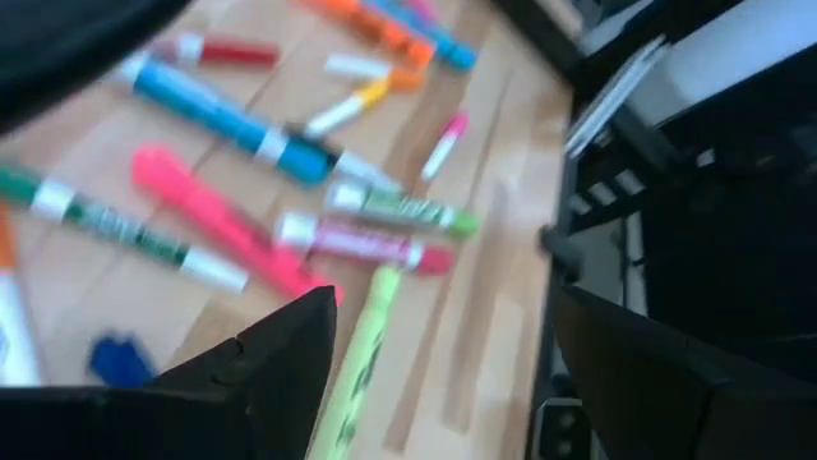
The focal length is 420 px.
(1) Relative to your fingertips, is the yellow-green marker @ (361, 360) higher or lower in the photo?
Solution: Lower
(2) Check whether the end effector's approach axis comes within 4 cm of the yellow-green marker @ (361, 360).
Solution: No
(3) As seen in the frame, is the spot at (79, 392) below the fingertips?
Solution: Yes
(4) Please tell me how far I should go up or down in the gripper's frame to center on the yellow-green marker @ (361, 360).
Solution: Down by 8.3 cm
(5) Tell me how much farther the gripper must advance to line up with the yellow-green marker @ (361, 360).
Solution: About 8.7 cm
